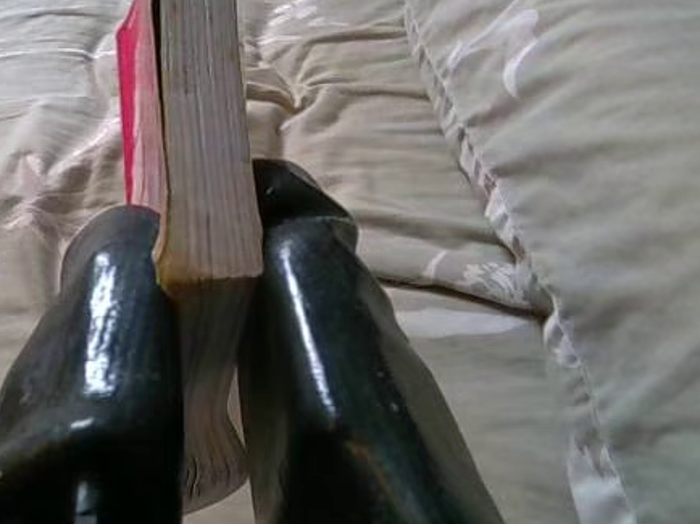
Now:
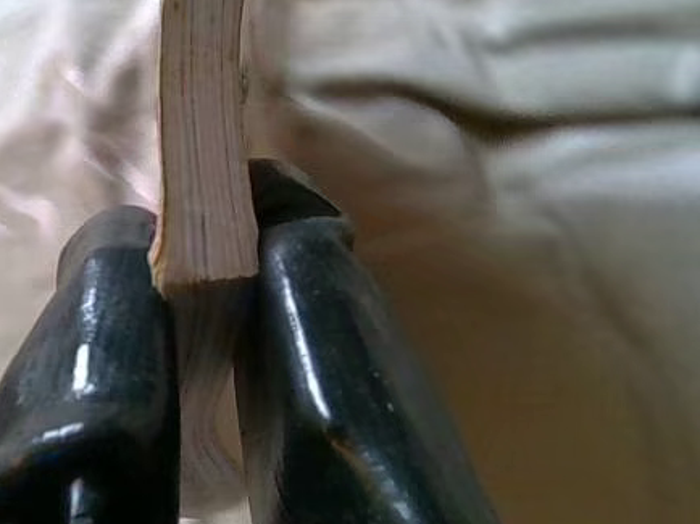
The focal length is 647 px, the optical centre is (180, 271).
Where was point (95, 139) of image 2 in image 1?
[44, 216]
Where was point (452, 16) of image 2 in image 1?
hidden
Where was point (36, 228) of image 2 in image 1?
out of view
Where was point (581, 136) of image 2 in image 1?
hidden
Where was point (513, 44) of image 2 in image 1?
hidden
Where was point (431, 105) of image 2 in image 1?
hidden
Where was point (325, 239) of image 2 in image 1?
on the gripper
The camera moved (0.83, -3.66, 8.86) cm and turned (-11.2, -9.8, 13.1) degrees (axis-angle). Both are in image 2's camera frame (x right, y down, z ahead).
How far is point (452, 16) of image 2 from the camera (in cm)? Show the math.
In image 1: hidden, so can't triangulate
Estimated depth ≈ 27.5 cm
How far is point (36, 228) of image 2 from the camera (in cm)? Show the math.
In image 1: out of view, so can't triangulate
Estimated depth ≈ 31.2 cm
